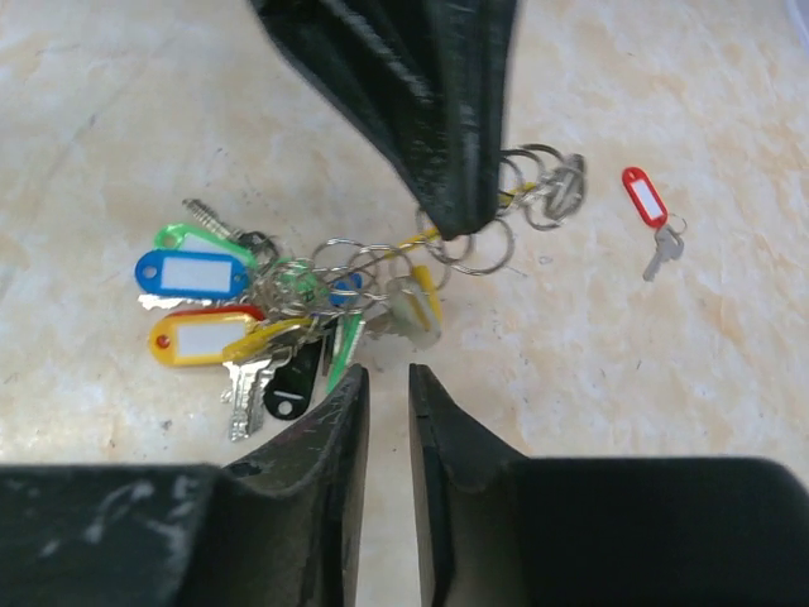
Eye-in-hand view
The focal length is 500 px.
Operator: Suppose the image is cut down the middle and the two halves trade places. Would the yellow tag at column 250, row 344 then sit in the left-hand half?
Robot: No
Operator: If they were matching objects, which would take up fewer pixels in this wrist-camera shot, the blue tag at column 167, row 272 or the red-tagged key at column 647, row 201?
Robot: The red-tagged key
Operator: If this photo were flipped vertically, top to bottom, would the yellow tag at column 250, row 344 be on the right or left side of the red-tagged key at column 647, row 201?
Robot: Left
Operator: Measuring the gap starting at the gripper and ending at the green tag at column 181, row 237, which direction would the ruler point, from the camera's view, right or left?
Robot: Left
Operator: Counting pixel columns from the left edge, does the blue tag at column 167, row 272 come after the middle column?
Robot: No
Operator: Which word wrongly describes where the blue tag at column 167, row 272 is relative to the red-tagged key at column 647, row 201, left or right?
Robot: Right
